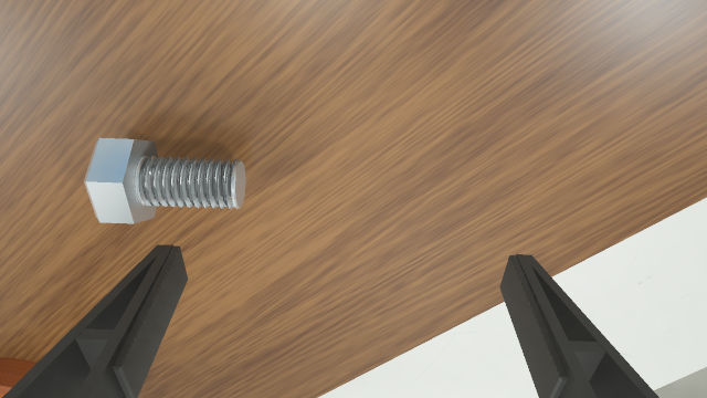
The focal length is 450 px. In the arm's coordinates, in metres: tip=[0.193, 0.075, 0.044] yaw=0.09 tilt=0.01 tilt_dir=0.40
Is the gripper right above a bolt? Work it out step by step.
Bolt: at (156, 181)
Where the gripper would land: (346, 125)
Gap right in the image ≈ -0.071 m
Gap up in the image ≈ -0.015 m
Image right, in the arm's axes = (cos(yaw), sin(yaw)) = (cos(0.09), sin(0.09)) = (0.996, 0.090)
Image up, in the arm's axes = (-sin(yaw), cos(yaw)) = (-0.090, 0.996)
Move = gap right · image right + gap up · image up = -0.071 · (0.996, 0.090) + (-0.015) · (-0.090, 0.996) = (-0.069, -0.021) m
Target = tip + move = (0.193, 0.075) + (-0.069, -0.021) = (0.124, 0.054) m
Distance to move = √((-0.069)² + (-0.021)²) = 0.072 m
Lined up (within 0.02 m)? 0.072 ≥ 0.02, so no
